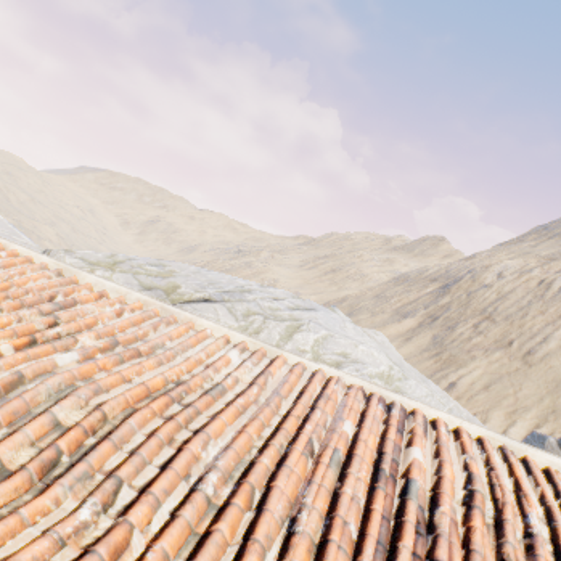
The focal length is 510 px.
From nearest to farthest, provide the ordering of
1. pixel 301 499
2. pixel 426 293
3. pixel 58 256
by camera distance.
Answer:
pixel 301 499, pixel 58 256, pixel 426 293

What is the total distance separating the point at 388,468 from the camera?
351 centimetres

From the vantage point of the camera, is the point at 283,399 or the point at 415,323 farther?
the point at 415,323

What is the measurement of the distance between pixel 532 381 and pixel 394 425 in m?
35.6

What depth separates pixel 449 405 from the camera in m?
20.5

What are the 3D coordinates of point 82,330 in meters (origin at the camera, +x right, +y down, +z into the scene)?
(-1.56, 0.38, 4.26)

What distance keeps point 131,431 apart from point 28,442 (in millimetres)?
536

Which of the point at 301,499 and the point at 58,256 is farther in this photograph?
the point at 58,256

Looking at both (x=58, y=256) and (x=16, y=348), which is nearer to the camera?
(x=16, y=348)

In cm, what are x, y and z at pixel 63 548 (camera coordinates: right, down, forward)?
(-89, 110, 233)

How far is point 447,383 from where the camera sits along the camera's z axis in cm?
3736

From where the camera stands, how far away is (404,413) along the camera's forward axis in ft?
14.4

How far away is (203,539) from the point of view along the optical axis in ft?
8.48

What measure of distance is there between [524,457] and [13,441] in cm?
370

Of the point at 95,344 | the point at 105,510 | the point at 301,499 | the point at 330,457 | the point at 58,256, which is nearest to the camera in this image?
the point at 105,510

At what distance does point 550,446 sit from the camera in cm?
1406

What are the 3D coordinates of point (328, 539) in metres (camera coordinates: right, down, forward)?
(0.25, 1.29, 2.73)

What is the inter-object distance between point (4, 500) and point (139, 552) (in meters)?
0.64

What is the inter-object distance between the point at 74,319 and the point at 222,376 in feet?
4.41

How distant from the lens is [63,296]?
15.8 feet

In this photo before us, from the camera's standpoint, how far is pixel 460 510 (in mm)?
3357

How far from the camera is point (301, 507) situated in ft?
9.61

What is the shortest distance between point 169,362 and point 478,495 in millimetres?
2392
